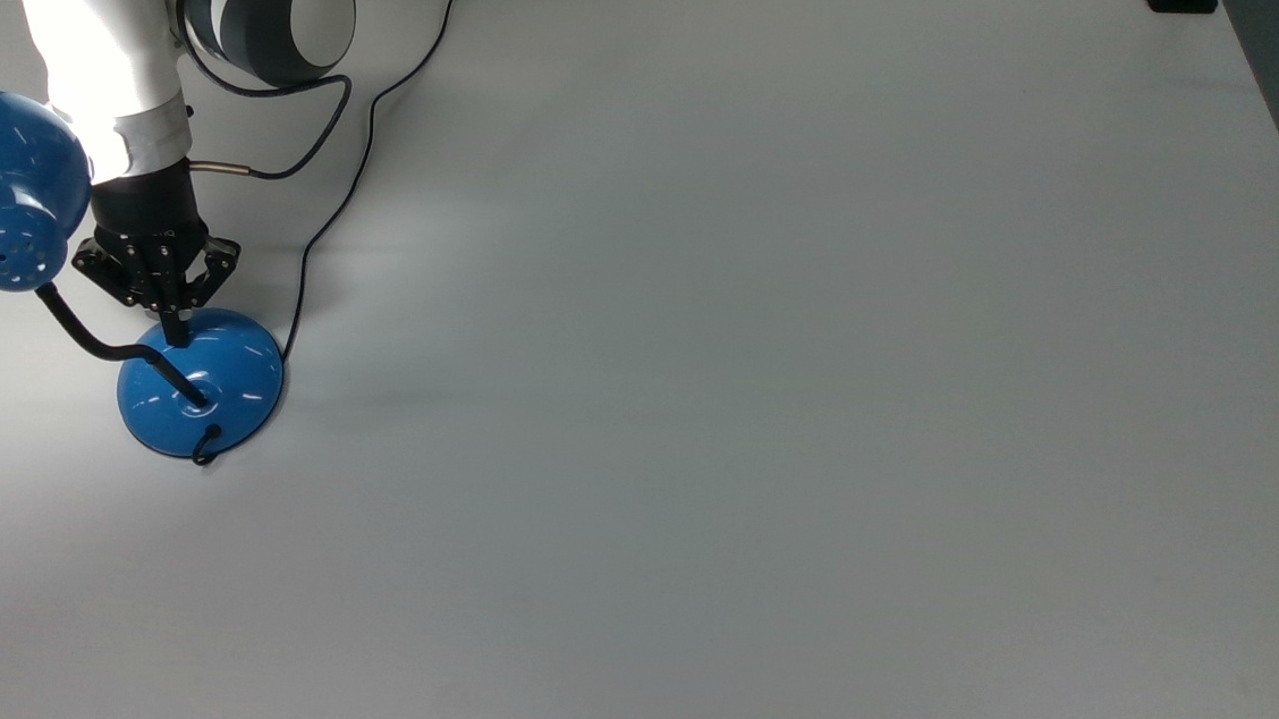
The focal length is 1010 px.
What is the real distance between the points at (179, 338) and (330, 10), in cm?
32.3
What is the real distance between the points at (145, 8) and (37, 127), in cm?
11.9
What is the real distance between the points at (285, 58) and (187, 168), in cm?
13.9
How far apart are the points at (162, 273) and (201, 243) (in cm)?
4.2
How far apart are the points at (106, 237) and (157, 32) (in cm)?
18.5
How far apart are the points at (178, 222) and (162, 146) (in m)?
0.069
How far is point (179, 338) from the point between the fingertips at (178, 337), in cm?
1.4
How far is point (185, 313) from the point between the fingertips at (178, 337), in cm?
3.5
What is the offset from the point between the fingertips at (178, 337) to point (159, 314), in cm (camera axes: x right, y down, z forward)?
-0.4, -1.8, -3.1
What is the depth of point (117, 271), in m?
0.816
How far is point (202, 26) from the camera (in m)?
0.691
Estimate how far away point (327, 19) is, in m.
0.683
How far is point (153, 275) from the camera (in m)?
0.810
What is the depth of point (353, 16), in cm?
71.0
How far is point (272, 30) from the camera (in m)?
0.667
